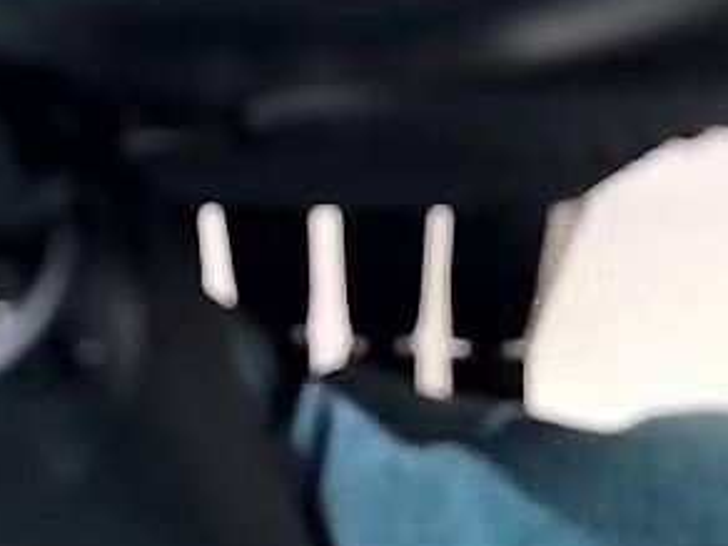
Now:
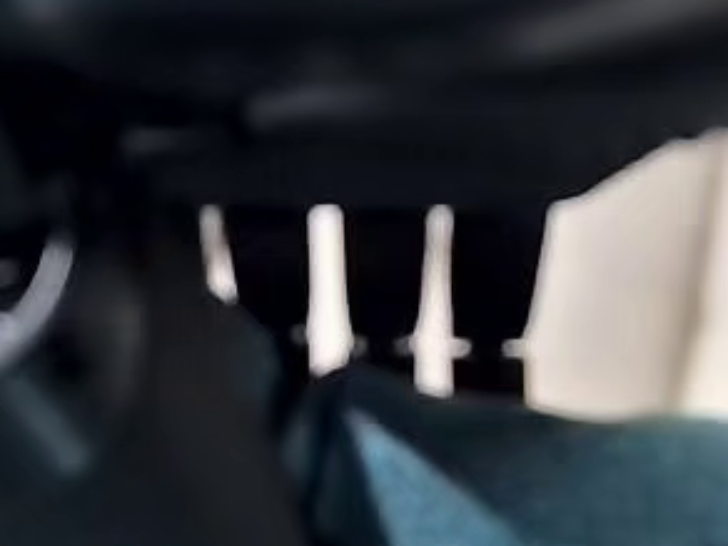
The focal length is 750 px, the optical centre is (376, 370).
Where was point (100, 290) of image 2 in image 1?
on the gripper
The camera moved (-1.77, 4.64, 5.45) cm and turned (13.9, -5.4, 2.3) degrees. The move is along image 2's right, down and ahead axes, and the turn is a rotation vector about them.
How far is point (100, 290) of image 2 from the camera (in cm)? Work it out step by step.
Match in image 1: it moves with the camera, so can't triangulate
Depth ≈ 6.7 cm
